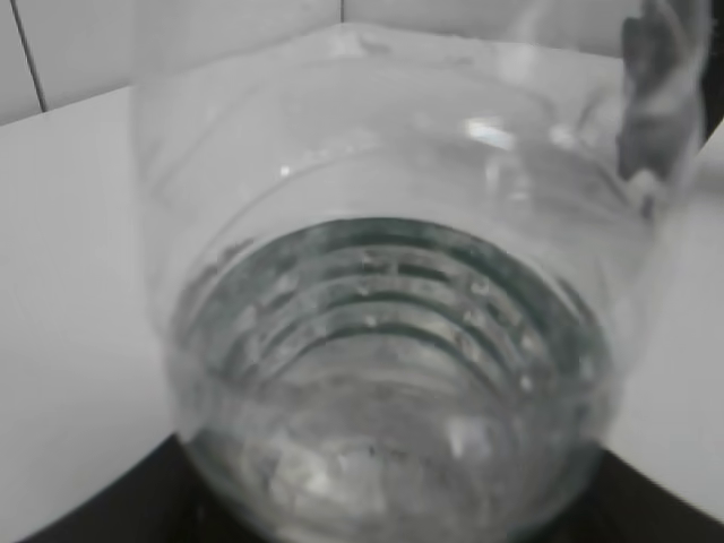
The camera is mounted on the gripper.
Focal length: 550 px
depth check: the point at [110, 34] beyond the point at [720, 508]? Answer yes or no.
yes
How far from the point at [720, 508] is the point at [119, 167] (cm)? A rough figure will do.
approx 30 cm
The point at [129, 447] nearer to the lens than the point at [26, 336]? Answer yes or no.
yes
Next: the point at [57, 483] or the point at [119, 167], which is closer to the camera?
The point at [57, 483] is in front.
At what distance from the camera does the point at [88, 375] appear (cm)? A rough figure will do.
About 17 cm from the camera.
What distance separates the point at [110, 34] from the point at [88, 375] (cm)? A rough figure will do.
It's about 32 cm.
